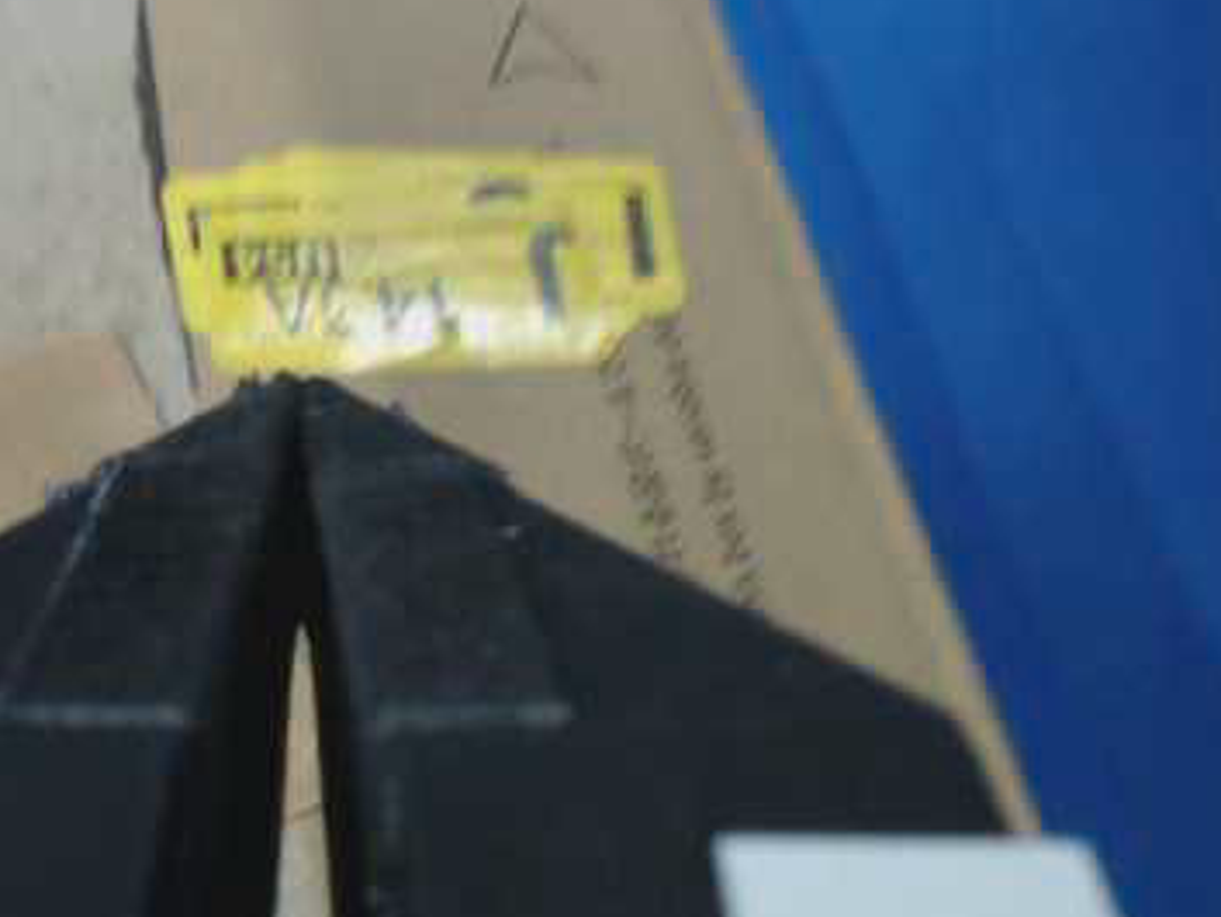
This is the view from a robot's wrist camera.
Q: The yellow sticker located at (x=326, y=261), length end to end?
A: About 6.0 cm.
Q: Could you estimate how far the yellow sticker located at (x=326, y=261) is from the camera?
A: About 26.1 cm.
